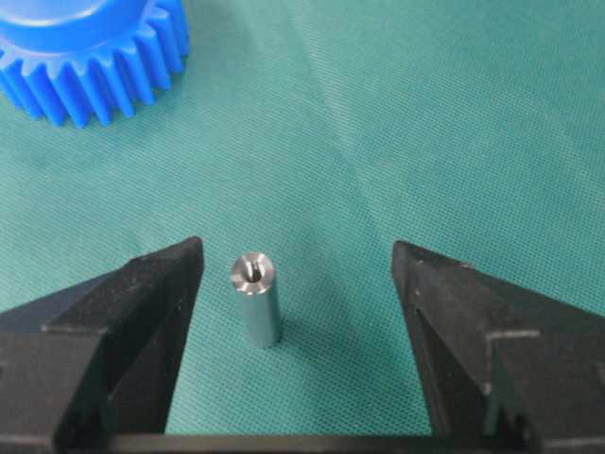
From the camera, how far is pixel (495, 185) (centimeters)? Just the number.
22.0
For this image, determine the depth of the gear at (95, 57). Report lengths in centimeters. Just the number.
21.2
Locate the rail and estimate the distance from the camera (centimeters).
no rail visible
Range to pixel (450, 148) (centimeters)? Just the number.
22.8
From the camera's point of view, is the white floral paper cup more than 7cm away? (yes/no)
not in frame
